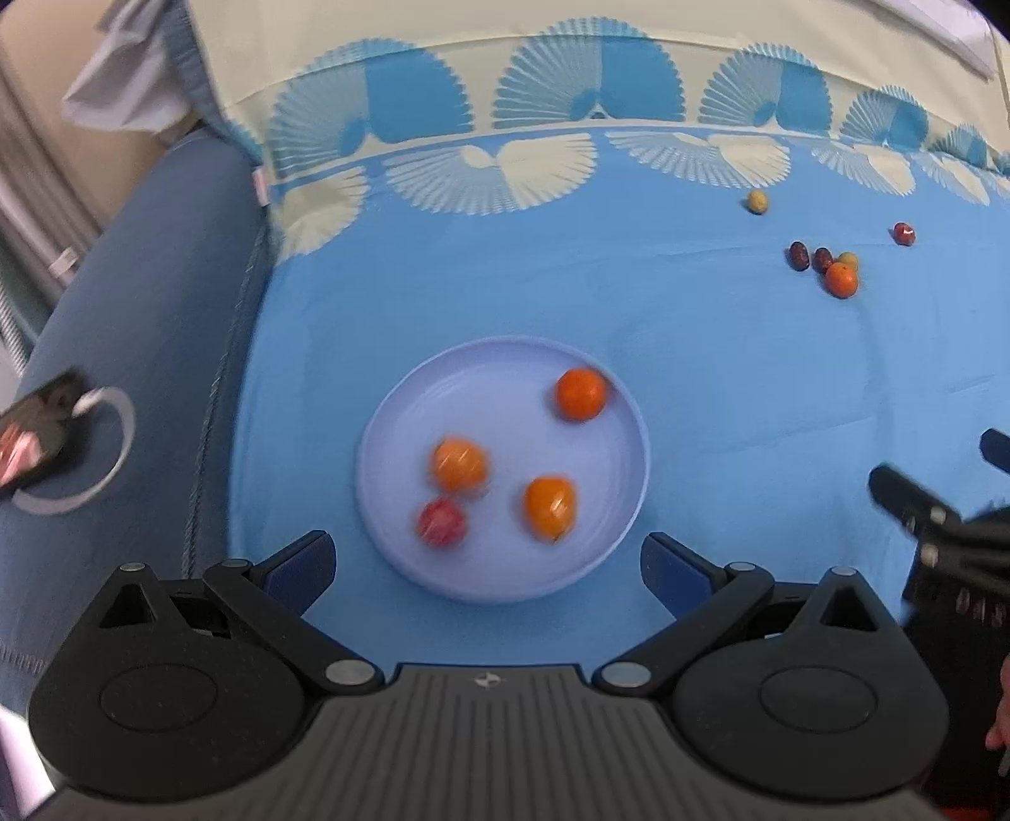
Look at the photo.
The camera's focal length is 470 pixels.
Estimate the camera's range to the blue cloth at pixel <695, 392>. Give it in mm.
354 mm
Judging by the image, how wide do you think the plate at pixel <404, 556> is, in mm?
204 mm
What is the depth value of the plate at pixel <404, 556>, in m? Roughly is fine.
0.30 m
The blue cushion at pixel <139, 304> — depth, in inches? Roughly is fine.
12 in
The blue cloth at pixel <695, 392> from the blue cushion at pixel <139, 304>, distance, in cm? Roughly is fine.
47 cm
